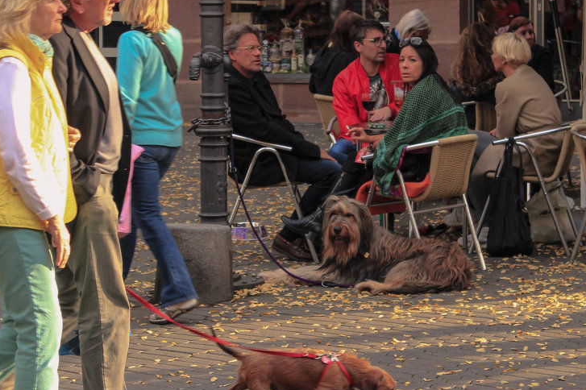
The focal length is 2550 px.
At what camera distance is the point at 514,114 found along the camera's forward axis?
17.5 metres

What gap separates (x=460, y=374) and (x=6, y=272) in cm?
355

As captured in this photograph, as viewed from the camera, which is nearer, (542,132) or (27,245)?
(27,245)

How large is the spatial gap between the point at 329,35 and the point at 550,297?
18.3 meters

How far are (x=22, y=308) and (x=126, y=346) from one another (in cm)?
101

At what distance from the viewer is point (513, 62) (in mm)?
18018

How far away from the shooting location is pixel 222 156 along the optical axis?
14607 millimetres

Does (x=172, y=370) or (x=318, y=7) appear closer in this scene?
(x=172, y=370)

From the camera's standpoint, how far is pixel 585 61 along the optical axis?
20.3 meters

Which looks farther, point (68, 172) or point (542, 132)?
point (542, 132)

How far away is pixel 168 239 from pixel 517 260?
4.01 metres

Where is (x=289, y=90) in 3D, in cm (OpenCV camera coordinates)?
(-4, -133, 3246)

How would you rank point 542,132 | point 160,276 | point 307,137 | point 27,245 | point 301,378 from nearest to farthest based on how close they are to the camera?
point 27,245, point 301,378, point 160,276, point 542,132, point 307,137

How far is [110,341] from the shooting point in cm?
908

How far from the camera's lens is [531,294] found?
1476cm

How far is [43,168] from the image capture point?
8207 mm

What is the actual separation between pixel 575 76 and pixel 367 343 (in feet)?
63.9

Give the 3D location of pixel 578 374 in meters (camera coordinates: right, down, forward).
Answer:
(1.27, 0.80, 11.33)

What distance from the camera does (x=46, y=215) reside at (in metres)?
8.14

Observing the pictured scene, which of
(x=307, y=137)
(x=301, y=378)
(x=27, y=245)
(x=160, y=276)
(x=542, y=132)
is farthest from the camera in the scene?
(x=307, y=137)

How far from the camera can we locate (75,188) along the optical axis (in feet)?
29.2

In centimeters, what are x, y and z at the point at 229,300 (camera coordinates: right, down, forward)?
(-36, 60, 1451)

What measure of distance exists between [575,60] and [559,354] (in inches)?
774
